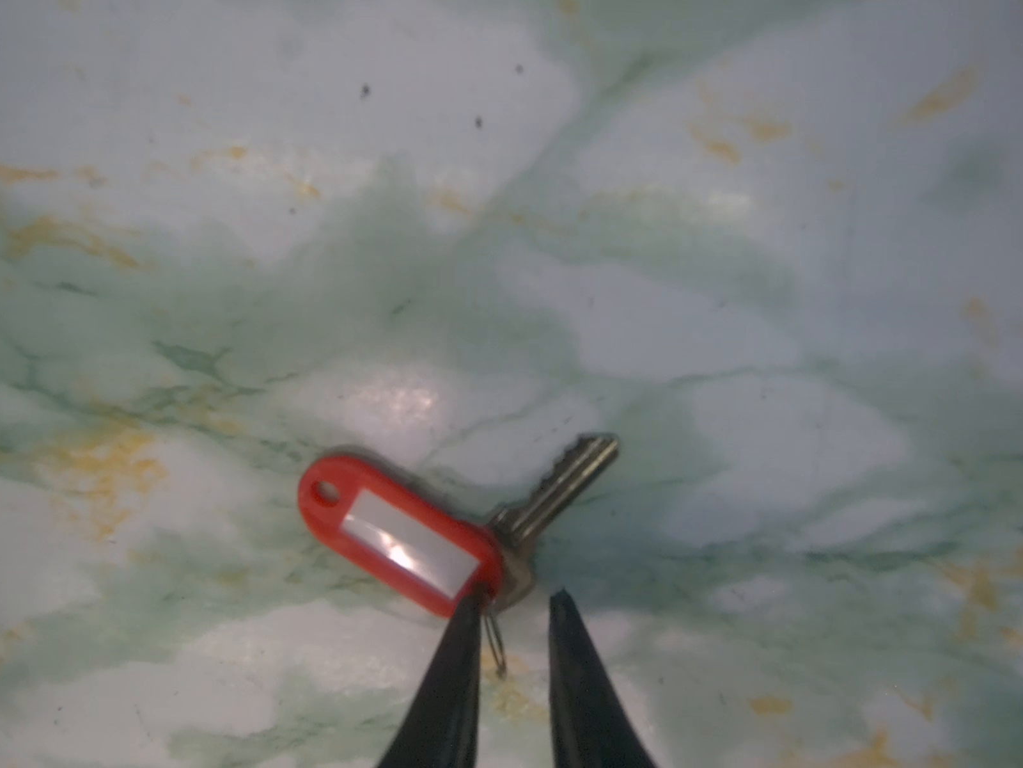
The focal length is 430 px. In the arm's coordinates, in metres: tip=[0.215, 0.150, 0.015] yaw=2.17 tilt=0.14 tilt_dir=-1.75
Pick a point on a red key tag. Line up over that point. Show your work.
Red key tag: at (433, 555)
Going straight down, the gripper lands at: (509, 595)
Offset right in the picture: about -0.016 m
Offset up in the picture: about 0.013 m
Picture right, in the arm's axes = (cos(yaw), sin(yaw)) = (cos(2.17), sin(2.17)) = (-0.564, 0.826)
Picture up, in the arm's axes = (-sin(yaw), cos(yaw)) = (-0.826, -0.564)
Move = offset right * picture right + offset up * picture up = -0.016 * (-0.564, 0.826) + 0.013 * (-0.826, -0.564) = (-0.002, -0.021) m
Target = tip + move = (0.215, 0.150) + (-0.002, -0.021) = (0.213, 0.129) m
Distance to move = sqrt((-0.002)^2 + (-0.021)^2) = 0.021 m
Lined up before moving (within 0.02 m)? 0.021 >= 0.02, so no
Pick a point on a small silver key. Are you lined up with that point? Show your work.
Small silver key: at (518, 523)
Going straight down, the gripper lands at: (509, 595)
Offset right in the picture: about 0.002 m
Offset up in the picture: about 0.019 m
Picture right, in the arm's axes = (cos(yaw), sin(yaw)) = (cos(2.17), sin(2.17)) = (-0.564, 0.826)
Picture up, in the arm's axes = (-sin(yaw), cos(yaw)) = (-0.826, -0.564)
Move = offset right * picture right + offset up * picture up = 0.002 * (-0.564, 0.826) + 0.019 * (-0.826, -0.564) = (-0.017, -0.009) m
Target = tip + move = (0.215, 0.150) + (-0.017, -0.009) = (0.198, 0.141) m
Distance to move = sqrt((-0.017)^2 + (-0.009)^2) = 0.019 m
Lined up (within 0.02 m)? 0.019 < 0.02, so yes
